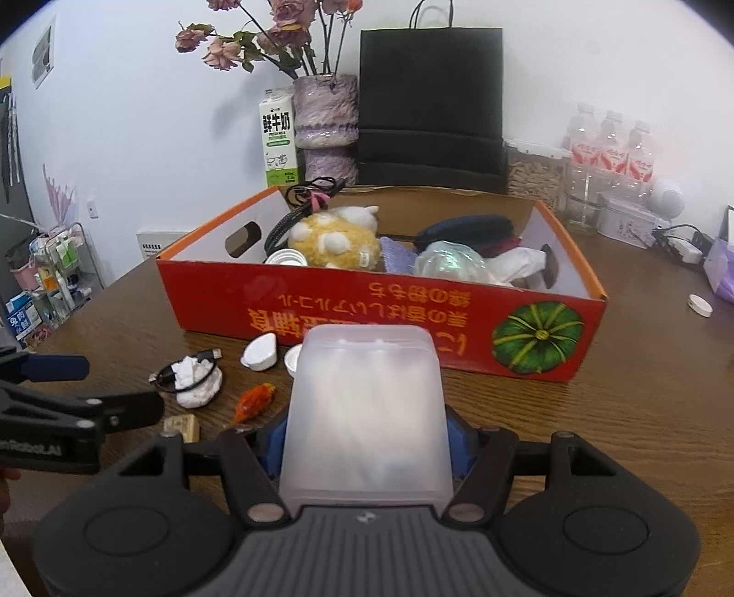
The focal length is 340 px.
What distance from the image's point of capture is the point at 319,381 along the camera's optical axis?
0.13 m

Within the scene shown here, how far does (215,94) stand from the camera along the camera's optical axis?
2.207 feet

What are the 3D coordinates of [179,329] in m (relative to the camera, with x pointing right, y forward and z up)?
(-0.175, 0.281, 0.002)

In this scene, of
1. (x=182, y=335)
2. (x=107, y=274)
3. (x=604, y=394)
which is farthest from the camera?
(x=107, y=274)

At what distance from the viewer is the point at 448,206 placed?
14.69 inches

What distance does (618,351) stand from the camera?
23.6cm

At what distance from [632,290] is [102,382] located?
56.3cm

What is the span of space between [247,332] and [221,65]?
0.52 m

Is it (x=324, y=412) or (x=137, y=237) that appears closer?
(x=324, y=412)

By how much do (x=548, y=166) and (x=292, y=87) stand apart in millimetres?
522

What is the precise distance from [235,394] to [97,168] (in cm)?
147.5

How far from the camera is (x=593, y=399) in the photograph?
19.9 centimetres

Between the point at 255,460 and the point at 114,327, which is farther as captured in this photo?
the point at 114,327

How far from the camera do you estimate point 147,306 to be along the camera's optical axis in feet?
1.04

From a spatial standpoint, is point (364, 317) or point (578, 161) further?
point (578, 161)

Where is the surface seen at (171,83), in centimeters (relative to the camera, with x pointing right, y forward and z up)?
(-57.8, 67.4, 72.7)

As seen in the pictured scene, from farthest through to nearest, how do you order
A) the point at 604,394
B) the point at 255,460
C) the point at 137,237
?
the point at 137,237
the point at 604,394
the point at 255,460

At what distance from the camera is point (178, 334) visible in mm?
275

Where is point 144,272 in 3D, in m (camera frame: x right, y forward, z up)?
(-0.314, 0.398, 0.083)

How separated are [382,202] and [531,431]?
0.31m

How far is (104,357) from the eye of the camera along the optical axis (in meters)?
0.25

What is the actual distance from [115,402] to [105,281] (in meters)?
1.81

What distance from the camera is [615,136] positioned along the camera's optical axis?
420 mm
